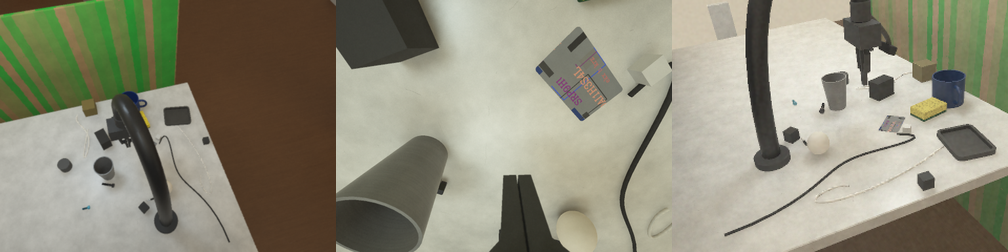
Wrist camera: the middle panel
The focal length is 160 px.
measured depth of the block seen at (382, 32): 10 centimeters
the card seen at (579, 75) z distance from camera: 17 centimeters
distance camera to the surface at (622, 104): 18 centimeters
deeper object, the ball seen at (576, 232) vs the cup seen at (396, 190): the ball
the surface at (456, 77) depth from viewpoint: 17 centimeters
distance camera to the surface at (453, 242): 30 centimeters
